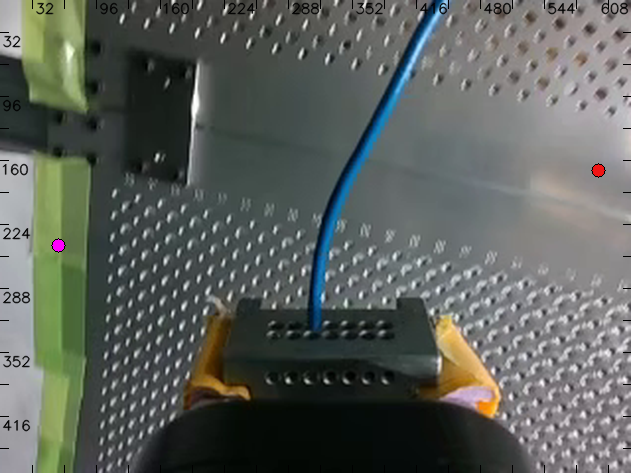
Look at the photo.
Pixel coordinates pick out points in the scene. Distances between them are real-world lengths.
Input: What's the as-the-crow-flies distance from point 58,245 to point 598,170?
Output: about 44.5 cm
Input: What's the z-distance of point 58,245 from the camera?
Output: about 52.8 cm
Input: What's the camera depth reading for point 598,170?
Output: about 42.9 cm
